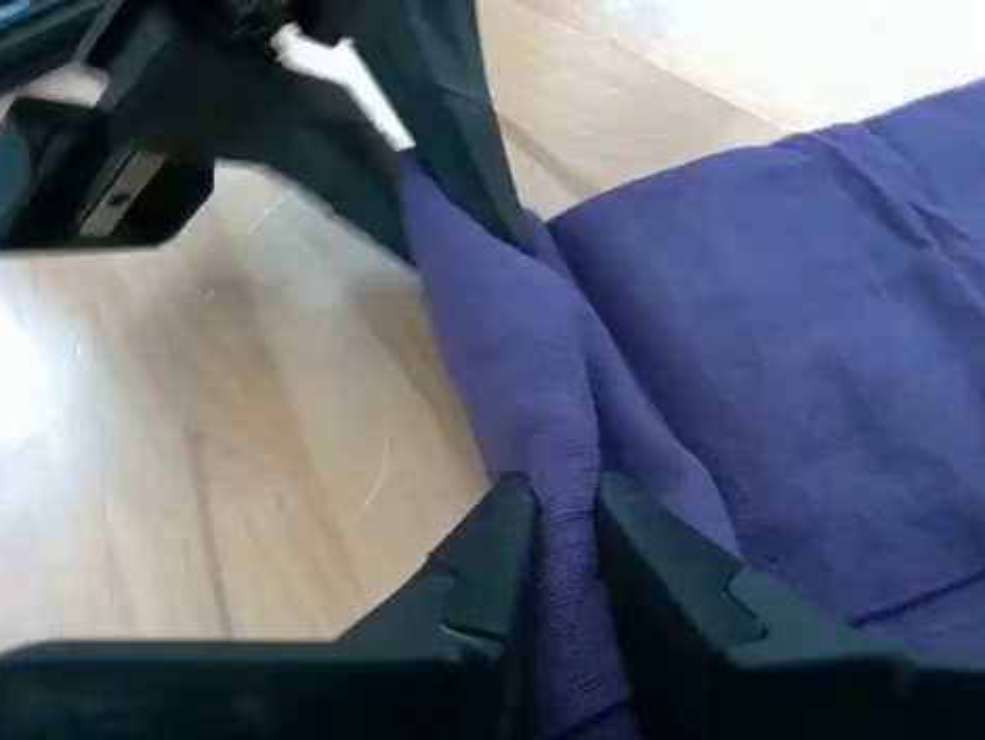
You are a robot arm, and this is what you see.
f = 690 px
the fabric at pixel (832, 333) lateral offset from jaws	5.5 cm right
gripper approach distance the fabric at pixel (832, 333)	3.4 cm
